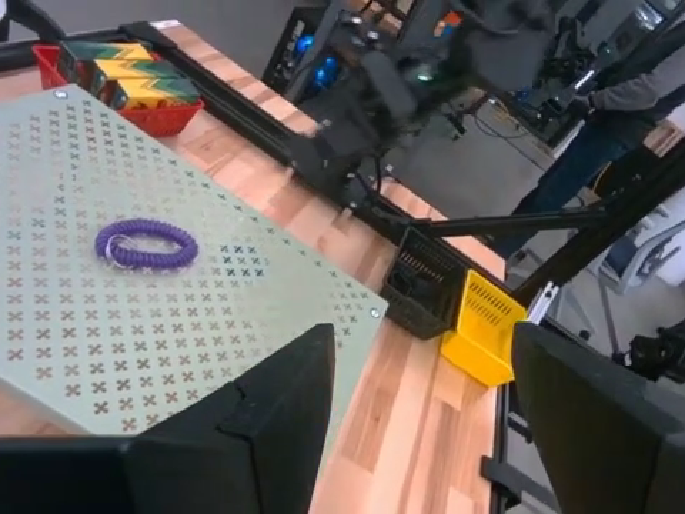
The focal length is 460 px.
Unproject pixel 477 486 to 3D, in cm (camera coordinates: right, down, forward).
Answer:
(14.9, 25.3, 49.2)

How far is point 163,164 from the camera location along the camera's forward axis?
1.267ft

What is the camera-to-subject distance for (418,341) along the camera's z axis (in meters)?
0.608

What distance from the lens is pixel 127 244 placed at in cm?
31.4

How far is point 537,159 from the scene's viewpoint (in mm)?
4024

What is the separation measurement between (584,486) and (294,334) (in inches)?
10.67

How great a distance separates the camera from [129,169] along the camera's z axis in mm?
365

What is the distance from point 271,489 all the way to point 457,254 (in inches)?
28.46

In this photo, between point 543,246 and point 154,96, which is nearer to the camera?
point 154,96

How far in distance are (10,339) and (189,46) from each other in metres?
0.711

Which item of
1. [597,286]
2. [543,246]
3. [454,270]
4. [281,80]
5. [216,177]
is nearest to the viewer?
[216,177]

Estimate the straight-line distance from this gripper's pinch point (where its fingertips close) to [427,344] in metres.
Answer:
0.521

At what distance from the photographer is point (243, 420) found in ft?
0.207

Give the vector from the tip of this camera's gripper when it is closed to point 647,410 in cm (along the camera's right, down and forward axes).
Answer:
(2.2, 0.1, -4.8)

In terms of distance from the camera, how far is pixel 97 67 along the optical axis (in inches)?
21.18

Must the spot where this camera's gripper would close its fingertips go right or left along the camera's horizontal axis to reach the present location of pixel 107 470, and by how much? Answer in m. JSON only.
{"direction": "left", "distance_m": 0.039}

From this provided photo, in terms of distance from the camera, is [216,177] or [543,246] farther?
[543,246]

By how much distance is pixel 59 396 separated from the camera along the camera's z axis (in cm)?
23.8

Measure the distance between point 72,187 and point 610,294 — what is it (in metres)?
3.624

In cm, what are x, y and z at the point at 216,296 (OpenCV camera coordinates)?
(-8.5, 2.7, 32.3)

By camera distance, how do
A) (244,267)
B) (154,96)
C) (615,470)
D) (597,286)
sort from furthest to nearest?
(597,286)
(154,96)
(244,267)
(615,470)

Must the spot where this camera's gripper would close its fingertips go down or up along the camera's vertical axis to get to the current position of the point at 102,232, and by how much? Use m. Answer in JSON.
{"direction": "up", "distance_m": 0.036}

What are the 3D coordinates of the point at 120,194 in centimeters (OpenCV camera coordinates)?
(-15.6, -4.4, 34.4)

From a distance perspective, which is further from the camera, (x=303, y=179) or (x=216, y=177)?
(x=303, y=179)

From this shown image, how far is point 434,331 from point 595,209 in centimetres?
28.7

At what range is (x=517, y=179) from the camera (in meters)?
3.862

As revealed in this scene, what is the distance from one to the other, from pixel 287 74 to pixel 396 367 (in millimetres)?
2251
